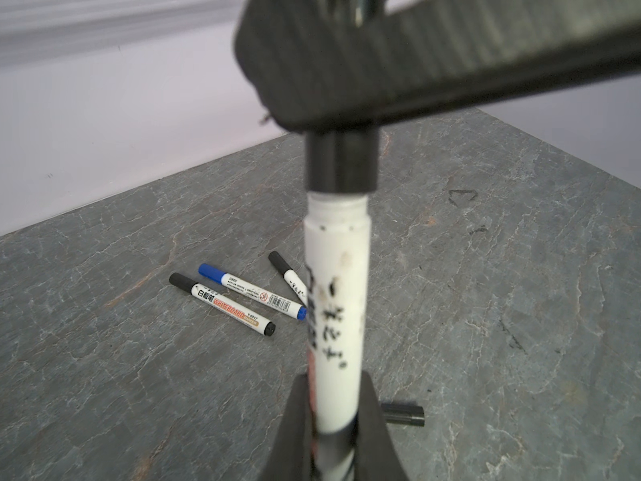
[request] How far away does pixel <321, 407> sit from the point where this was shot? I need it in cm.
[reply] The depth is 6.9 cm.
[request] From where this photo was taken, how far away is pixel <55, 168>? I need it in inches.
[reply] Looks like 15.5 in.
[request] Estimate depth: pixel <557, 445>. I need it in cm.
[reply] Looks like 21.4 cm.
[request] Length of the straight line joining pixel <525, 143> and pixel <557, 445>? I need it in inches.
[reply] Looks like 17.5 in.
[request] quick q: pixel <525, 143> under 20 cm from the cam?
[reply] no
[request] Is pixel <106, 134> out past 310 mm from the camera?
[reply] yes
